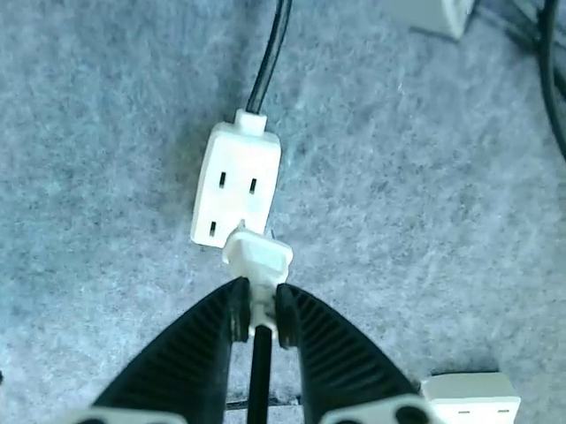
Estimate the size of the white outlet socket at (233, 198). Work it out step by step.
Real size ≈ 5.4 cm
Edge pixels: (223, 245), (252, 114)
Size in pixels = √((252 - 223)² + (245 - 114)²) = 134 px
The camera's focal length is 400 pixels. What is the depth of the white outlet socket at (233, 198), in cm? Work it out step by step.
Distance = focal length × real size / size in pixels = 400 × 5.4 / 134 = 16.1 cm
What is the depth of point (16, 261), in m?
0.179
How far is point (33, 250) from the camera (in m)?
0.177
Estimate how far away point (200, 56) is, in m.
0.153
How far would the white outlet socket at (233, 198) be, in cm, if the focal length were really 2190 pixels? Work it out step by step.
Distance = focal length × real size / size in pixels = 2190 × 5.4 / 134 = 88.3 cm
